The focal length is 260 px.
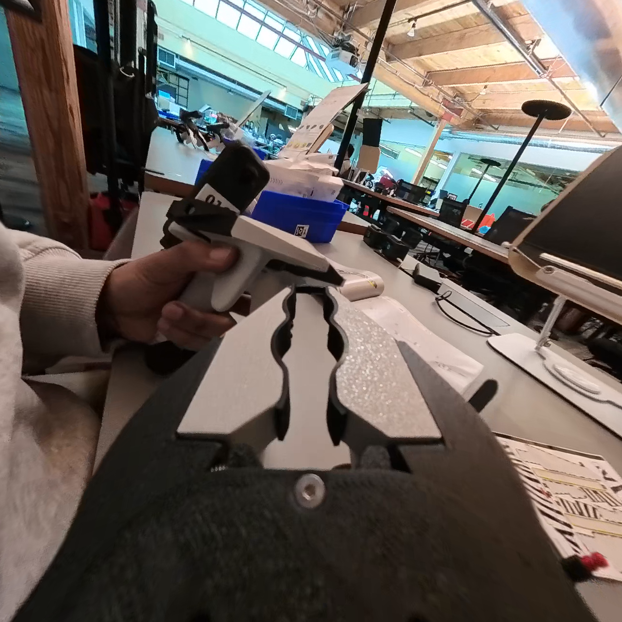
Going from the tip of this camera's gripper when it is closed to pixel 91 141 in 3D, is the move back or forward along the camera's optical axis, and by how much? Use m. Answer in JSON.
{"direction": "forward", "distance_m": 1.440}

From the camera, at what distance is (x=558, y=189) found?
4924 millimetres

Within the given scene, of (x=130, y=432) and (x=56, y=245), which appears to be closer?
(x=130, y=432)

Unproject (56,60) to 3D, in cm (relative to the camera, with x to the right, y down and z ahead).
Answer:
(-112.9, -111.1, 115.7)

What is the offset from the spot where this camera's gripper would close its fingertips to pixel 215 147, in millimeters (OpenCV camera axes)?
(-567, -956, 1397)

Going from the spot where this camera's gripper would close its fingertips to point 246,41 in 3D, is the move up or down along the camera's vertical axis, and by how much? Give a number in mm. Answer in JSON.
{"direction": "up", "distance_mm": 5035}

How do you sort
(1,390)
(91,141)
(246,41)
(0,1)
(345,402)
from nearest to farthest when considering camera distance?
1. (345,402)
2. (1,390)
3. (0,1)
4. (91,141)
5. (246,41)

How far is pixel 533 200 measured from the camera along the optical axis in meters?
4.906

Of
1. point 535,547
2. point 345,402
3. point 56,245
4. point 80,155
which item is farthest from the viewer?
point 80,155

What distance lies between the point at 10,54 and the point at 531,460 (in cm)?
672.4

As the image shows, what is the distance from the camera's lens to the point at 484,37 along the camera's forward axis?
410.5 cm

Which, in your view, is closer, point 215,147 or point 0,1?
point 0,1

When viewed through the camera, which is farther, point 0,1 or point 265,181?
point 0,1

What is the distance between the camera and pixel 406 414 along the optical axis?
0.068 metres

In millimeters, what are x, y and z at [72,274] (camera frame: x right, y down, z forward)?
(-176, -27, 192)

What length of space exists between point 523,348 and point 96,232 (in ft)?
6.854

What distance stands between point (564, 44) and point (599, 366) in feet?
10.245

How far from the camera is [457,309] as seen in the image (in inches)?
21.93

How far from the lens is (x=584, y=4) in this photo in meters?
2.285

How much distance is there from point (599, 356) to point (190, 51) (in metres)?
7.068

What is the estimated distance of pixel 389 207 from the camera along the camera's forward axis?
2332 millimetres

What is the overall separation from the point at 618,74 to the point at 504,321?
15.421 feet

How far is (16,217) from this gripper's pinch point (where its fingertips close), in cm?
247.9

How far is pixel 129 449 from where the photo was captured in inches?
2.37

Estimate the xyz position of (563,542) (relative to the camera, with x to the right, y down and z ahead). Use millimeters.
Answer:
(178, 162, 183)

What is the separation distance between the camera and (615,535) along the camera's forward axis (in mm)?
203

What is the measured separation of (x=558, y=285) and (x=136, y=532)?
0.490m
